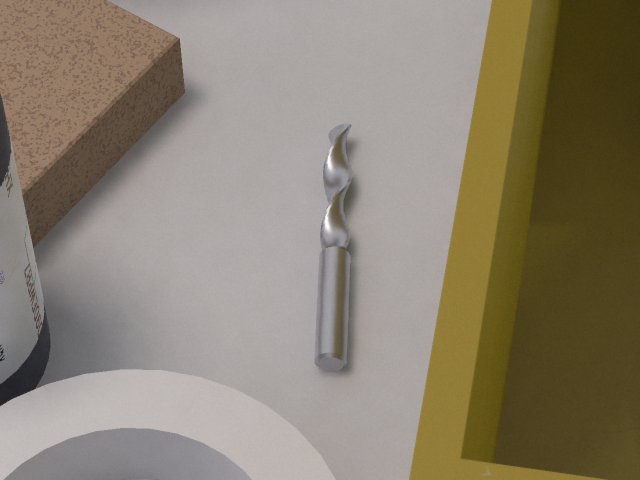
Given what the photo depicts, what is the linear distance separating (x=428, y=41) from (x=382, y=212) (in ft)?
0.217

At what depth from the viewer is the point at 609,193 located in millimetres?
571

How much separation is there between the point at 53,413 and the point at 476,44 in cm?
18.4

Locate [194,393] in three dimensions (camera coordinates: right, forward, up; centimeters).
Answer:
(-3.1, 50.8, -3.8)

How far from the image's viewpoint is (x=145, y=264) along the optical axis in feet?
1.845

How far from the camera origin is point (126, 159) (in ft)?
1.919

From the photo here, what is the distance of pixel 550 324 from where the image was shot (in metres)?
0.545

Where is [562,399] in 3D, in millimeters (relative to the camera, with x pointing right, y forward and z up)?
(63, 530, -41)

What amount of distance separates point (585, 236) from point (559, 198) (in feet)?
0.048

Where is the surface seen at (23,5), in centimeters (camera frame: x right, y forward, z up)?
(-8.5, 58.8, 6.7)

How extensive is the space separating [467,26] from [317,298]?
0.370ft

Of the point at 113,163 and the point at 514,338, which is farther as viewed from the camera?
the point at 113,163

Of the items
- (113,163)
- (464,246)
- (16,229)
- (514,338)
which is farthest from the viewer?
(113,163)

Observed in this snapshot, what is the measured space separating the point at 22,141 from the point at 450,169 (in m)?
0.120

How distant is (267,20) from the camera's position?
61.7 cm

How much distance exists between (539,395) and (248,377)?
0.249ft

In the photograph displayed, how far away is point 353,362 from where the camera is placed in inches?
21.33

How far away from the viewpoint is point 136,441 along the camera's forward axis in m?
0.507

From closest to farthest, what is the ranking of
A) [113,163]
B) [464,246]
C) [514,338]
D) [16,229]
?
[464,246]
[16,229]
[514,338]
[113,163]

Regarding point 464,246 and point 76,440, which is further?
point 76,440

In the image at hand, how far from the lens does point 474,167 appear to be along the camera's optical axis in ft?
0.976

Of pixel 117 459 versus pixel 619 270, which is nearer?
pixel 117 459

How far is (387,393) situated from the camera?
0.536m
